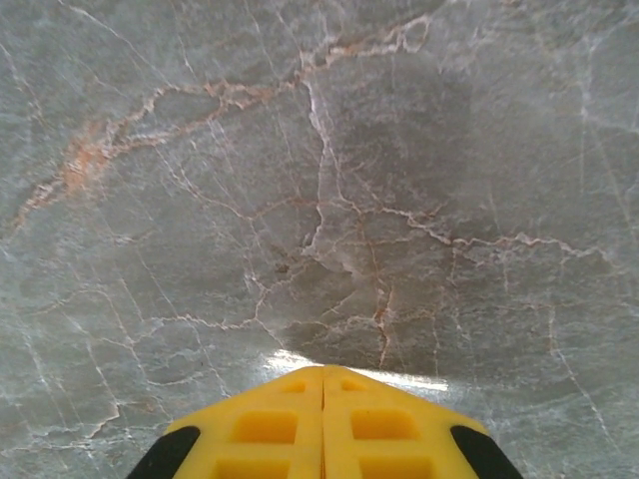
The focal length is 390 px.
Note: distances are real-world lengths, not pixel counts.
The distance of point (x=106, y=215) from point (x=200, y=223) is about 0.03m.
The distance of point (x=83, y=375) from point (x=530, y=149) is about 0.14m.
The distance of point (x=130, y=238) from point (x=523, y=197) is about 0.10m.
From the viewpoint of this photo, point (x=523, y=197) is 0.08m away.
